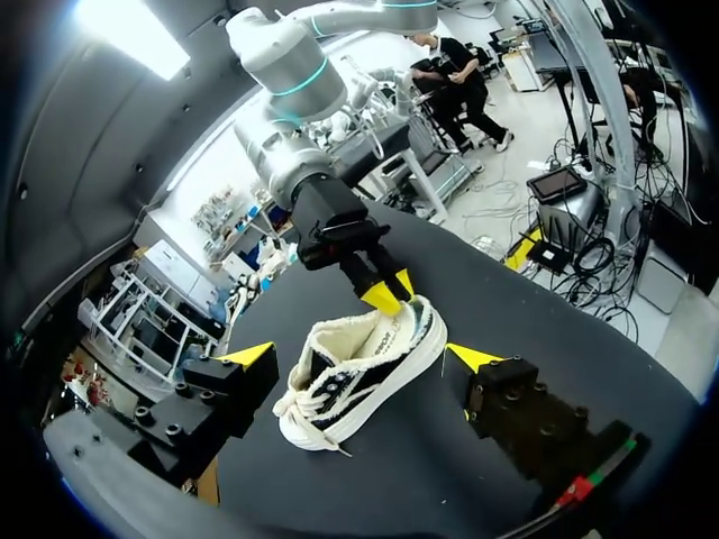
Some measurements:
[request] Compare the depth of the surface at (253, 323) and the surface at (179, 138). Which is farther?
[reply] the surface at (179, 138)
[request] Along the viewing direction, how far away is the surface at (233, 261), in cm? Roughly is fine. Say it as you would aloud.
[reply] three hundred fifty-six centimetres
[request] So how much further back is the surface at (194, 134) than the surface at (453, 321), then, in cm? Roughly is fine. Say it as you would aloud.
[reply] two hundred eighty-two centimetres
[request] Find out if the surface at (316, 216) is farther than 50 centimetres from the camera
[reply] no
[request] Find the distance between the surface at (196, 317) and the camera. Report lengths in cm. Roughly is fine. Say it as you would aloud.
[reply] three hundred five centimetres
